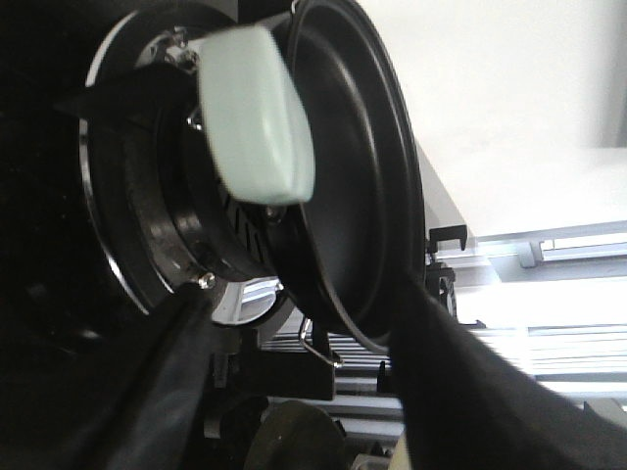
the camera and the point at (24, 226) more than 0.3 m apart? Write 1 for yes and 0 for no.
0
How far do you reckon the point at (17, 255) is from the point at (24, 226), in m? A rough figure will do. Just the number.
0.01
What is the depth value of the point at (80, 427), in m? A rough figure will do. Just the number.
0.07
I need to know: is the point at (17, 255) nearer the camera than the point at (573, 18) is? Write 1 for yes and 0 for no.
1
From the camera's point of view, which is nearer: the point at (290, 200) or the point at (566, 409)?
point at (566, 409)
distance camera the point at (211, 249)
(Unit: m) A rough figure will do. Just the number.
0.22
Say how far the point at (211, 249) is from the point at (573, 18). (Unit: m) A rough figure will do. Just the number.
0.49
